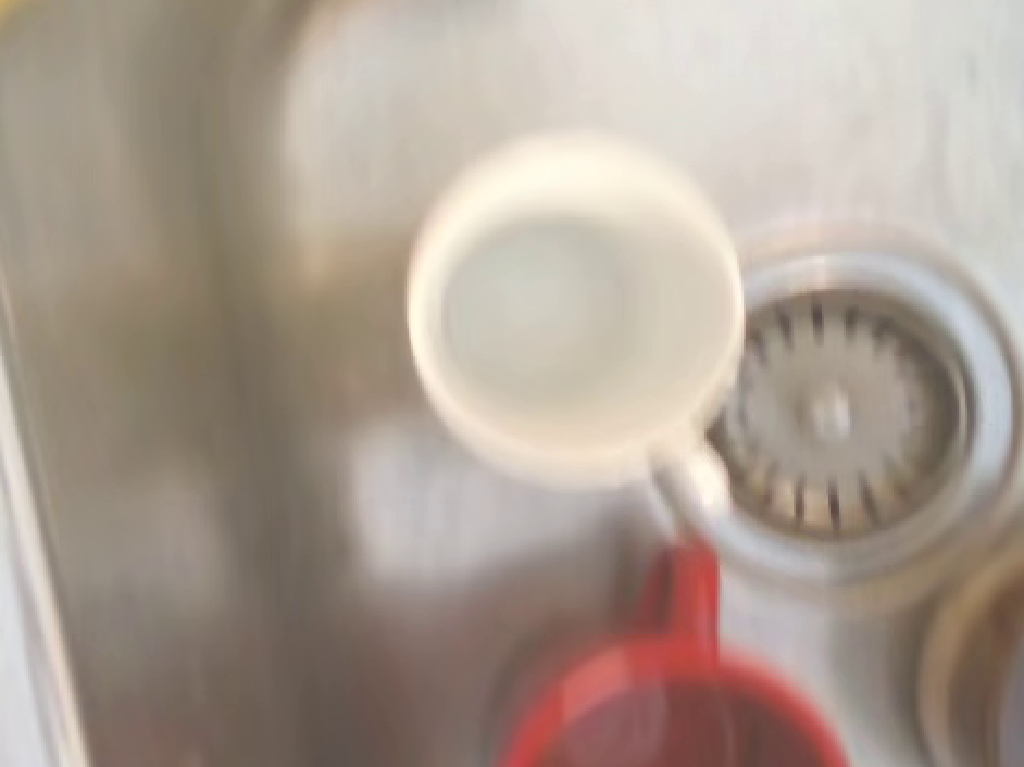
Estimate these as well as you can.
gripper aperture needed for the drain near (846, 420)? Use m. Roughly 0.076 m.
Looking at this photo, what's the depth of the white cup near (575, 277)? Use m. Roughly 0.393 m.
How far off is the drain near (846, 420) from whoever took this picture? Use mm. Roughly 426 mm.
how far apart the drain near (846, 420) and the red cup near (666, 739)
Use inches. Roughly 4.7 in.
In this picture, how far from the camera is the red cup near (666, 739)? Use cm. Roughly 42.7 cm.
